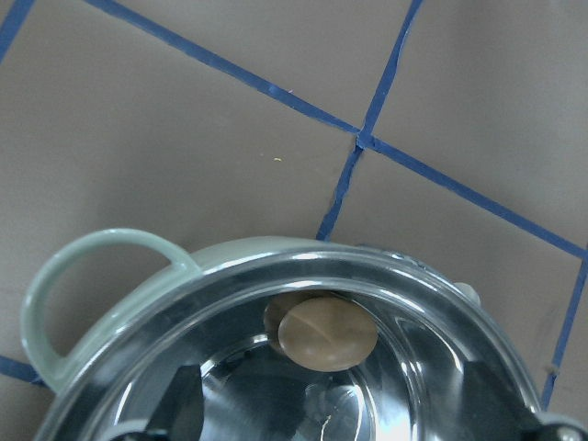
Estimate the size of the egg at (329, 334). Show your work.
Real size ~ 6.1 cm
Edge pixels: (277, 334), (377, 334)
Size in the image = 377 - 277 = 100 px
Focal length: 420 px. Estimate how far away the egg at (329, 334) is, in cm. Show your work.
Depth = focal length * real size / size in the image = 420 * 6.1 / 100 = 25.6 cm
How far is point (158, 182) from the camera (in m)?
0.318
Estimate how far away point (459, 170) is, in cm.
38.1
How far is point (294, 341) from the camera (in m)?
0.252
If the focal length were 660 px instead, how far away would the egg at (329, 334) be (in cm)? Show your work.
Depth = focal length * real size / size in the image = 660 * 6.1 / 100 = 40.3 cm
